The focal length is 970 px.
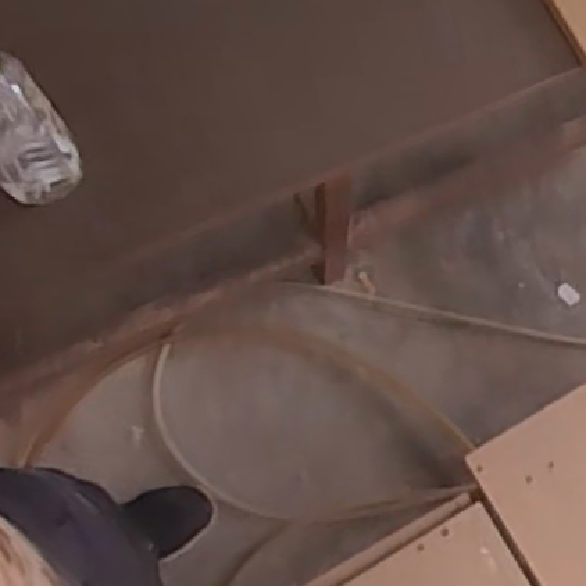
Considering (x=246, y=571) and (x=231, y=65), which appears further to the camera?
(x=246, y=571)

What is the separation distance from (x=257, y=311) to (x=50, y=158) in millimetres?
700

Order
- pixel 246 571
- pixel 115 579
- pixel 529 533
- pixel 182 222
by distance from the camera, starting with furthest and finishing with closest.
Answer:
pixel 246 571
pixel 529 533
pixel 182 222
pixel 115 579

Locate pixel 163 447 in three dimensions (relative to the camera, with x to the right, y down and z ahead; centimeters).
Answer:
(-18.6, 22.4, 145.6)

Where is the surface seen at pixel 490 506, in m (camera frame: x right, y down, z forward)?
(0.222, 0.239, 1.085)

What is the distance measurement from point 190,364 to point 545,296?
562 mm

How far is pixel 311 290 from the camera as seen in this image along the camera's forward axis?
60.16 inches

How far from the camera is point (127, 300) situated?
1.431 meters

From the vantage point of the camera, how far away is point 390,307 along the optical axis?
1524 millimetres

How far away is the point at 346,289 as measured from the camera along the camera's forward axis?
60.19 inches

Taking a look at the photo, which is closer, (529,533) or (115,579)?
(115,579)

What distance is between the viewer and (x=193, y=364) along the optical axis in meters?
1.484

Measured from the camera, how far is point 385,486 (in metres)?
1.414

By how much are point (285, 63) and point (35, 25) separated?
24.9 centimetres

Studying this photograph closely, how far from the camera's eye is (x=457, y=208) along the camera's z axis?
1550 millimetres

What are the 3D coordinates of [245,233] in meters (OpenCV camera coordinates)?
(-0.069, -0.087, 1.434)

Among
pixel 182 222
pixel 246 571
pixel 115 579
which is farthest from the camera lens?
pixel 246 571

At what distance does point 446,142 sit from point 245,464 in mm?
562

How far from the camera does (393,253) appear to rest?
154.2 cm

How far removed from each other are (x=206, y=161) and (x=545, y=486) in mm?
525

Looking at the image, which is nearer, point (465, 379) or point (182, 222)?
point (182, 222)

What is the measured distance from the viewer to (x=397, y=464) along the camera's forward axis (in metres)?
1.421
